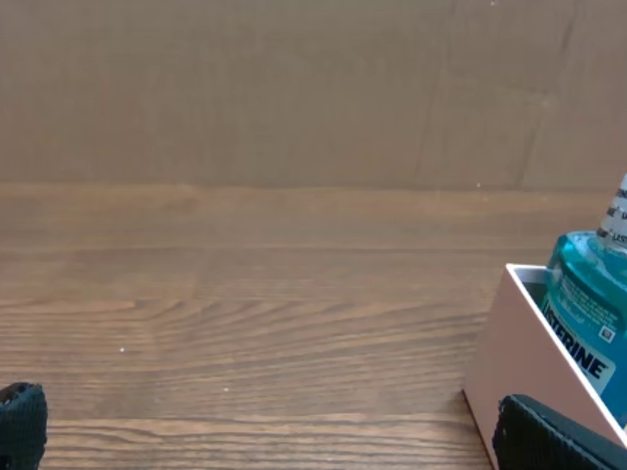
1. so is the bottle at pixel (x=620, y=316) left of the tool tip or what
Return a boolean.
False
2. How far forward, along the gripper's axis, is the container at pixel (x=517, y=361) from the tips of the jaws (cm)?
13.1
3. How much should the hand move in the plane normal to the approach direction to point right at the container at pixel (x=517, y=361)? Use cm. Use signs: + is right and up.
(13.5, -9.7)
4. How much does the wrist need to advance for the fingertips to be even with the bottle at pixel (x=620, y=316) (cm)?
10.3
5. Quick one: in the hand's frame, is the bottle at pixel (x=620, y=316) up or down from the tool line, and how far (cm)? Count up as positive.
-4.9
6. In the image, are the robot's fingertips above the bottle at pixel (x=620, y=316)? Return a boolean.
False
